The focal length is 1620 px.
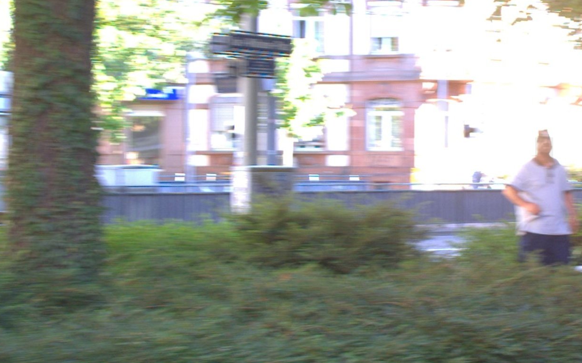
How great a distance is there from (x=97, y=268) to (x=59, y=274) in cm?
42

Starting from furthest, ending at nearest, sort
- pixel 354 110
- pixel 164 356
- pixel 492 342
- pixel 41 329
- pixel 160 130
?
1. pixel 160 130
2. pixel 354 110
3. pixel 41 329
4. pixel 492 342
5. pixel 164 356

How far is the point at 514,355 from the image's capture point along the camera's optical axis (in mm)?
9225

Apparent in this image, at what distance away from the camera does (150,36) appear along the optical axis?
156ft

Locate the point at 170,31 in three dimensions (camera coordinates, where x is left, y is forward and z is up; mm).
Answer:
(3668, 49479, 4549)

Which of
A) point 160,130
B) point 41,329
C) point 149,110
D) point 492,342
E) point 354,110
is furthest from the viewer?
point 160,130

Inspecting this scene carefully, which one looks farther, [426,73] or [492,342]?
[426,73]

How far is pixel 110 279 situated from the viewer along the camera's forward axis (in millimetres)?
10962

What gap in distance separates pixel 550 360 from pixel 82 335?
2696 mm

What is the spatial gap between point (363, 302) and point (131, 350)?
5.96 ft

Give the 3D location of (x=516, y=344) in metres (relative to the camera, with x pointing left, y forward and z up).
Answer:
(-1.29, 9.25, -0.93)

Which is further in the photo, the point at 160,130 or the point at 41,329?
the point at 160,130

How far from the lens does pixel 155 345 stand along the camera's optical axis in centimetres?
874

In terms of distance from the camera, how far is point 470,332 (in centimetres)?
943

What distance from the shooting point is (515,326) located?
30.9 feet

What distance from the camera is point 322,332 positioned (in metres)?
9.52

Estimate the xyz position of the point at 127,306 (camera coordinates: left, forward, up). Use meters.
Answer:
(1.02, 10.12, -0.77)

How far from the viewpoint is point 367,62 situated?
6346cm

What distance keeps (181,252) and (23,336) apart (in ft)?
12.9

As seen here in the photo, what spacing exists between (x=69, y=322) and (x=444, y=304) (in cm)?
245

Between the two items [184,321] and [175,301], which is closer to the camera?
[184,321]

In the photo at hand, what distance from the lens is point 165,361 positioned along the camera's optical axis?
8642mm

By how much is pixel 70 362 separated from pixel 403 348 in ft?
6.17
